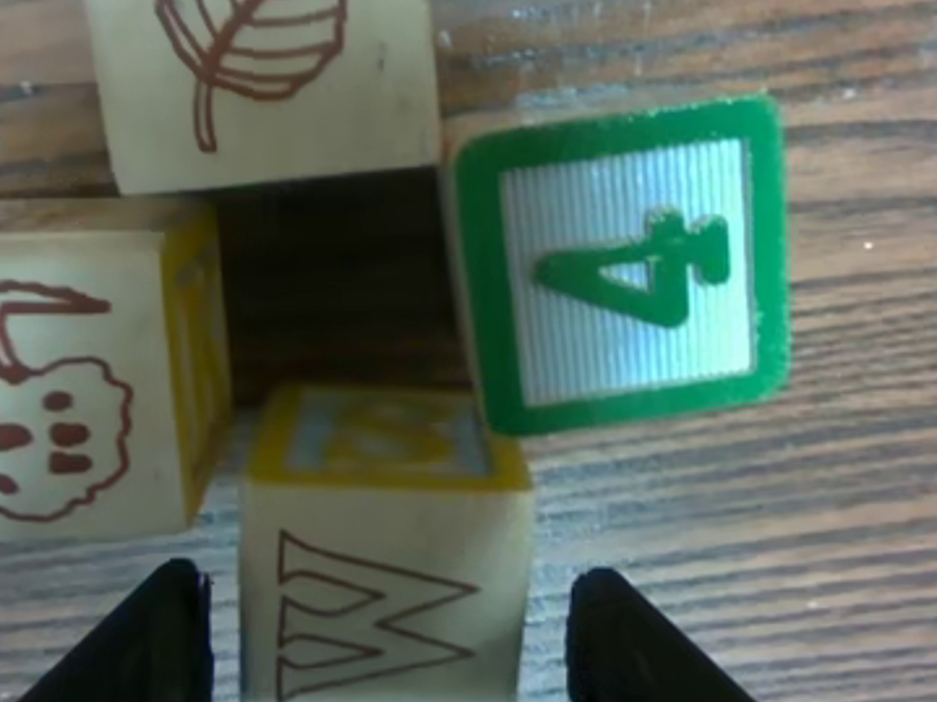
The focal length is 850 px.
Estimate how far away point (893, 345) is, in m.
0.11
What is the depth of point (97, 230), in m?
0.08
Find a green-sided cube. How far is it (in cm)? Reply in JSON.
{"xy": [619, 210], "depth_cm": 7.7}
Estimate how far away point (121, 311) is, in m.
0.08
